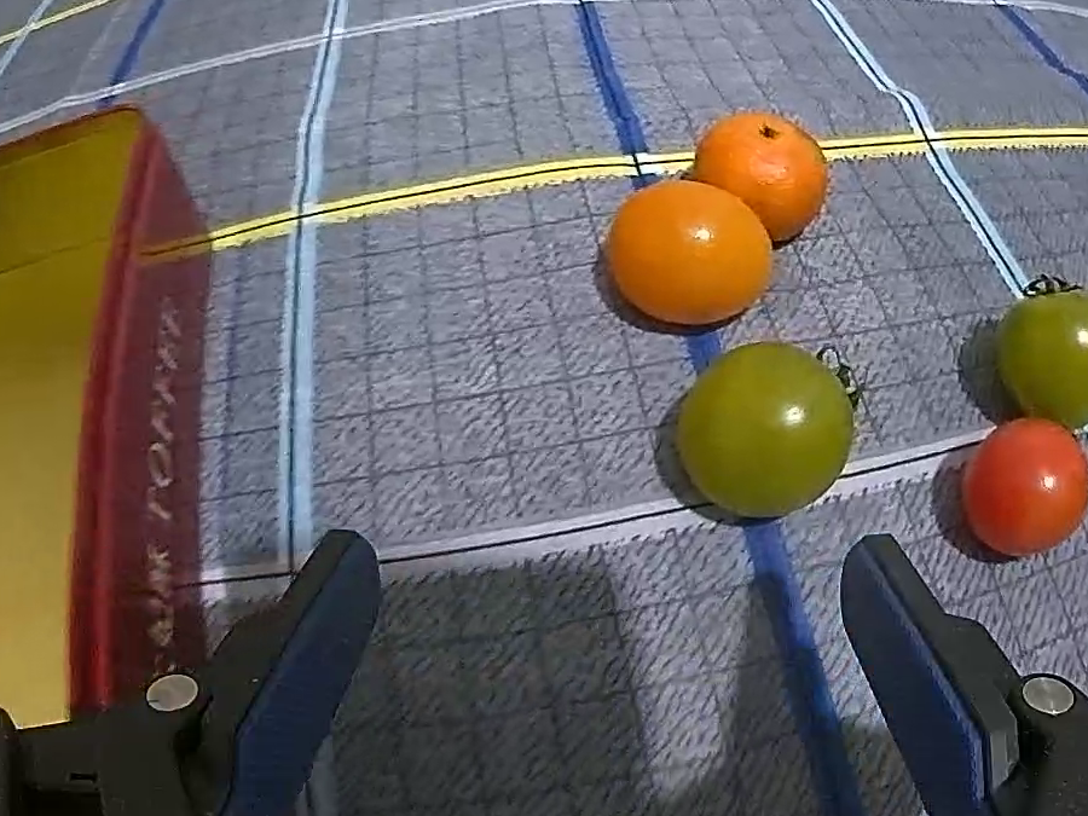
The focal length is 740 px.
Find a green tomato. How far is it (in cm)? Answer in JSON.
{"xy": [768, 421], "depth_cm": 13.6}
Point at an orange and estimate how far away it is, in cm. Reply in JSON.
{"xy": [687, 252], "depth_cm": 16.7}
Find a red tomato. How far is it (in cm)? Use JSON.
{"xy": [1029, 481], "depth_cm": 13.6}
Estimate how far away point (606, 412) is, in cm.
17.3
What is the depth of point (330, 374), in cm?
17.8
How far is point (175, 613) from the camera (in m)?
0.13
